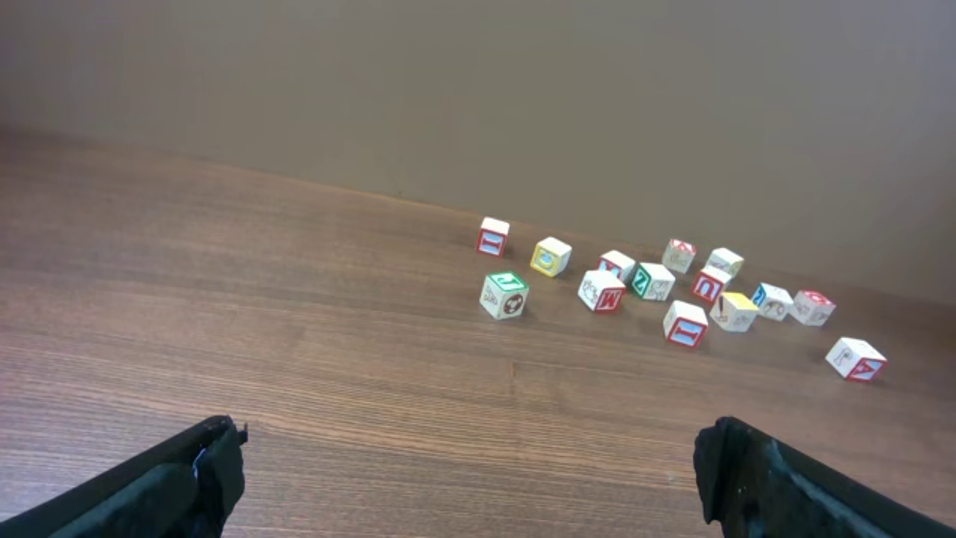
**If columns are counted from the image's right edge, is the green-faced cube at (x=652, y=284)'s column number minus the white bird cube at (x=858, y=360)'s negative or positive? Answer in JSON.**
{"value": "positive"}

**To slide the white bird cube at (x=858, y=360) away from the centre of the photo, which side of it should I push, right or left? Answer in JSON.**
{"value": "left"}

**To centre the green-faced cube at (x=652, y=284) in the shot, which way should the camera pan, left or right? Answer in JSON.**
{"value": "right"}

